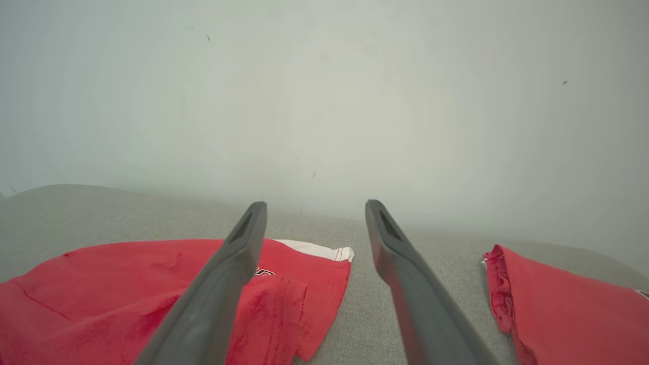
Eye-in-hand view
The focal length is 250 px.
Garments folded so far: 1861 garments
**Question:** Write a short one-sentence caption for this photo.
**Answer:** Red fabric items lie on a grey surface in front of a pale wall, seen between two gripper fingers.

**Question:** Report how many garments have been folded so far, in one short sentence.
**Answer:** So far, 1861 garments have been folded.

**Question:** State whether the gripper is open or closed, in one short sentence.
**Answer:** The gripper is open.

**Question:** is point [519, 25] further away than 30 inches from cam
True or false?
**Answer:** false

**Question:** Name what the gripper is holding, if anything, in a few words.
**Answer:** Nothing, it's empty

